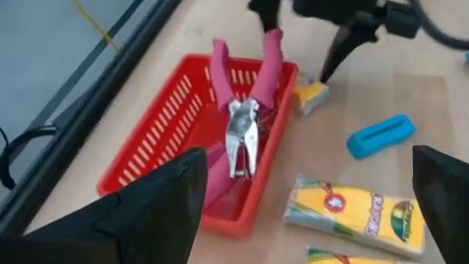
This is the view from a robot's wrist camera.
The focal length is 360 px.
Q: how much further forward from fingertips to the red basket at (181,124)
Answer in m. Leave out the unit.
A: 0.200
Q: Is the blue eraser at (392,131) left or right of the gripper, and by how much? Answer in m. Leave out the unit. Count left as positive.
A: -0.089
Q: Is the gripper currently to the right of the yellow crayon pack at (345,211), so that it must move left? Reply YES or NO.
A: NO
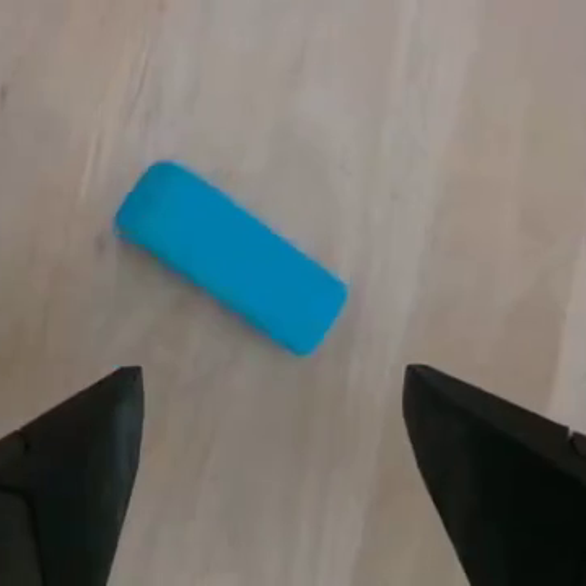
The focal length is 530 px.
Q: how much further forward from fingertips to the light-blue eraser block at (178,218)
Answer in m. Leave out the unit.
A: 0.032
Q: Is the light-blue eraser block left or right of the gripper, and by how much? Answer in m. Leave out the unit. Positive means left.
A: +0.021
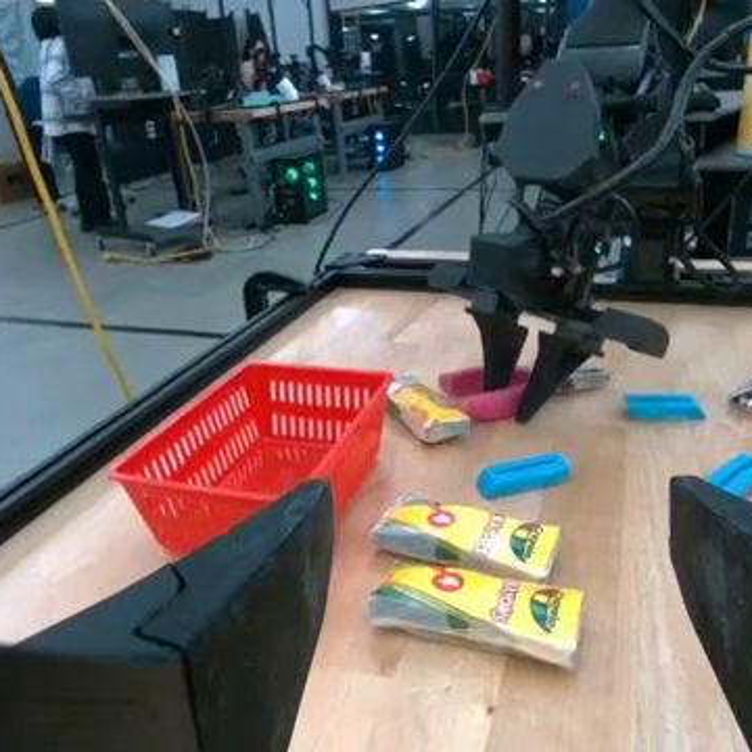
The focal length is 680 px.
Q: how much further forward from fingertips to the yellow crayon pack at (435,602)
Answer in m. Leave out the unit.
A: 0.155
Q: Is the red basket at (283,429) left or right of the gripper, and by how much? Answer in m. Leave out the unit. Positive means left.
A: +0.117
